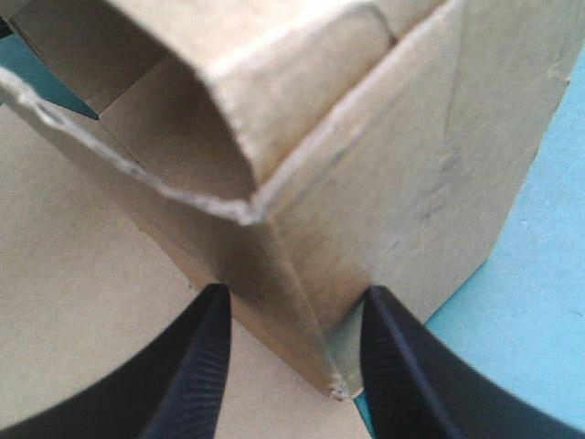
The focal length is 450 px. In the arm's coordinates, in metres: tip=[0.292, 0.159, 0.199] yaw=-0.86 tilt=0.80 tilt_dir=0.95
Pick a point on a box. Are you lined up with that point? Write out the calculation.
Box: at (420, 165)
Spot straight below the gripper: (296, 317)
Gap right in the image ≈ 0.034 m
Gap up in the image ≈ 0.025 m
Image right, in the arm's axes = (cos(yaw), sin(yaw)) = (cos(-0.86), sin(-0.86)) = (0.652, -0.758)
Image up, in the arm's axes = (-sin(yaw), cos(yaw)) = (0.758, 0.652)
Move = gap right × image right + gap up × image up = 0.034 × (0.652, -0.758) + 0.025 × (0.758, 0.652) = (0.041, -0.009) m
New position = tip + move = (0.292, 0.159) + (0.041, -0.009) = (0.333, 0.150) m
Length of the move = √(0.041² + (-0.009)²) = 0.042 m
Lined up (within 0.02 m)? 0.042 ≥ 0.02, so no
